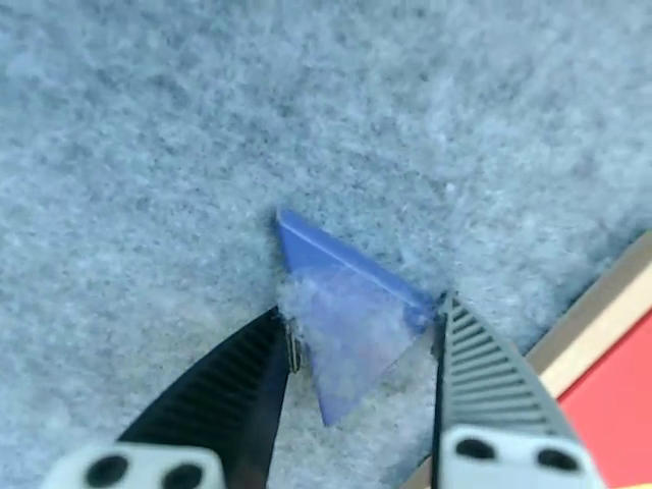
The actual distance between the dark blue triangle seen at (x=341, y=280) and the spot at (x=644, y=379) is close to 7.9 centimeters.
The actual distance between the spot at (x=207, y=34) and the spot at (x=485, y=352) is close to 8.5 centimeters.
The actual distance between the spot at (x=176, y=57) and the spot at (x=486, y=473) is close to 9.1 centimeters.
The actual distance between the spot at (x=536, y=100) and the spot at (x=317, y=326) is close to 6.8 centimeters.
The dark blue triangle seen at (x=341, y=280) sits 10.5 centimeters from the camera.
As far as I can tell, the spot at (x=486, y=473) is 7.0 centimeters from the camera.
